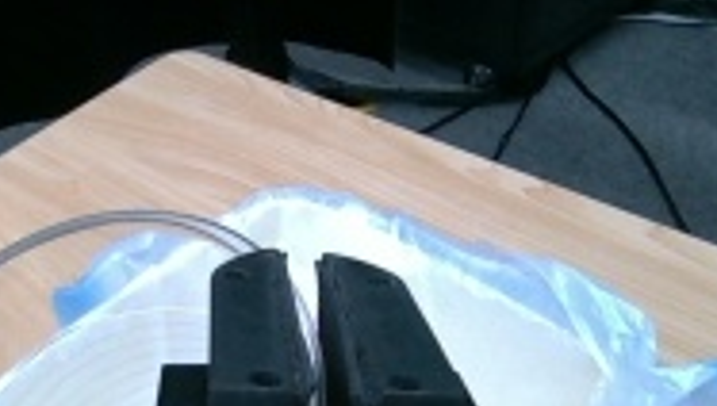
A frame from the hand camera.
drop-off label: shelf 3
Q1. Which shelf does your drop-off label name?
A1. The drop-off label names shelf 3.

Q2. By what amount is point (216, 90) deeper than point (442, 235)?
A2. 35.6 centimetres farther.

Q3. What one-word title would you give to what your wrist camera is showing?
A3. Workspace

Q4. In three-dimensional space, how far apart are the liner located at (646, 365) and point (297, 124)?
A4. Somewhere around 40.7 centimetres.

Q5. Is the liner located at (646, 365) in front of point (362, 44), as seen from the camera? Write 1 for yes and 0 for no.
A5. 1

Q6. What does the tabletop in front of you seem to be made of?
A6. Light wood or wood laminate

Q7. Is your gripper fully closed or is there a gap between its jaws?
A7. Slightly open, with a narrow gap

